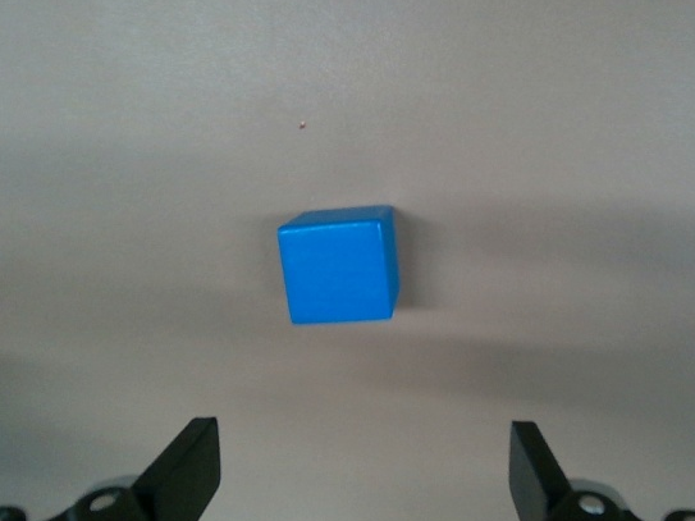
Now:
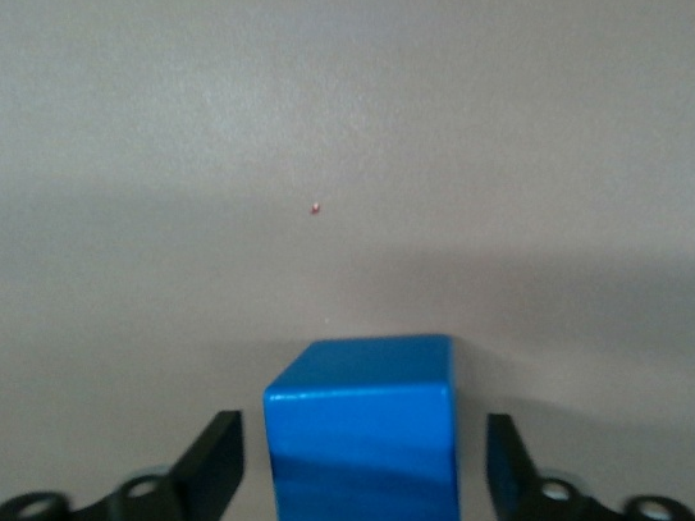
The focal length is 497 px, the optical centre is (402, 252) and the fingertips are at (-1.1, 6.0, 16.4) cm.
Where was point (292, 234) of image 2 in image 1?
[287, 142]
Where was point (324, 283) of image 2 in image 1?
[310, 174]
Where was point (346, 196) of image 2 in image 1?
[323, 117]
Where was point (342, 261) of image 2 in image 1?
[321, 160]
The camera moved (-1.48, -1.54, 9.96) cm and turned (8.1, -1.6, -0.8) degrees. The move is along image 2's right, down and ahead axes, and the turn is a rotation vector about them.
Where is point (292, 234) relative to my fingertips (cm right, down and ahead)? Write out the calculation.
Same point in image 1: (287, 142)
Lens distortion: small, but the shift is too small to rely on once the turn is undone
Depth ~ 17.4 cm
Right of the camera = (x - centre x) * depth / focal length = (292 - 402) * 17.4 / 497 = -3.9 cm
Down from the camera = (y - centre y) * depth / focal length = (234 - 252) * 17.4 / 497 = -0.6 cm
Offset = (right, down, depth) - fingertips = (-3.9, -0.6, 17.4) - (-1.1, 6.0, 16.4) = (-2.8, -6.6, 1.0) cm
Between the fingers? no
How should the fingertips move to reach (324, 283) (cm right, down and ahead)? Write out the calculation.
Same point in image 1: (310, 174)
Lens distortion: small
With the camera's turn undone = (310, 174) rotated by (-8.1, 1.6, 0.8) degrees = (326, 244)
Parallax in y = 244 - 283 = -39 px
Pixels from centre = 244 - 252 = -8 px
Depth = (focal length * move down - pixels from centre * move ahead) / parallax = (497 * (-1.54) - (-8) * 9.96) / (-39) = (-765.38 - (-79.68)) / (-39) = -685.7 / (-39) = 17.6 cm
Right of the camera = (x - centre x) * depth / focal length = (324 - 402) * 17.6 / 497 = -2.8 cm
Down from the camera = (y - centre y) * depth / focal length = (283 - 252) * 17.6 / 497 = 1.1 cm
Offset = (right, down, depth) - fingertips = (-2.8, 1.1, 17.6) - (-1.1, 6.0, 16.4) = (-1.7, -4.9, 1.2) cm
Between the fingers? no
